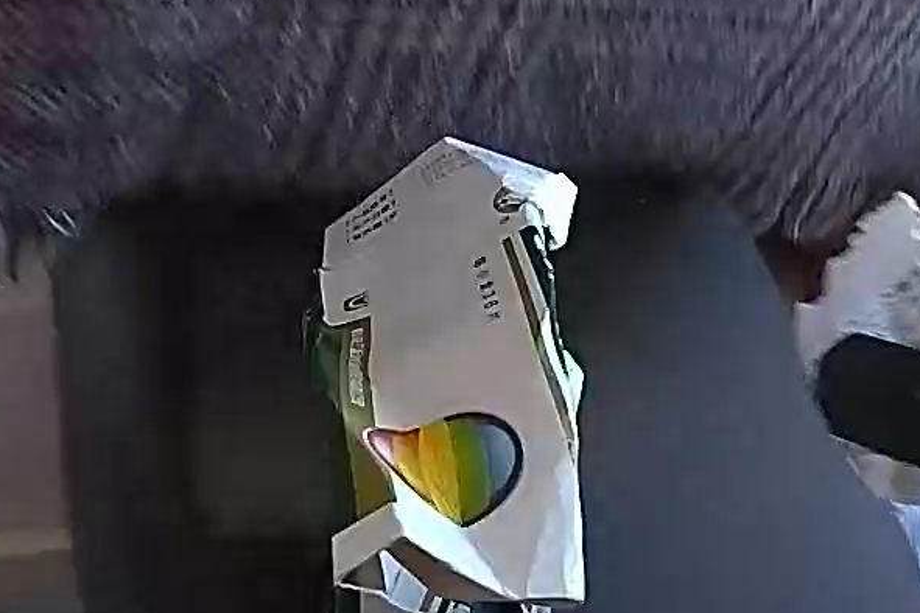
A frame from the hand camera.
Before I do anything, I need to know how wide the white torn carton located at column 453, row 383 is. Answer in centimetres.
3.7 cm.
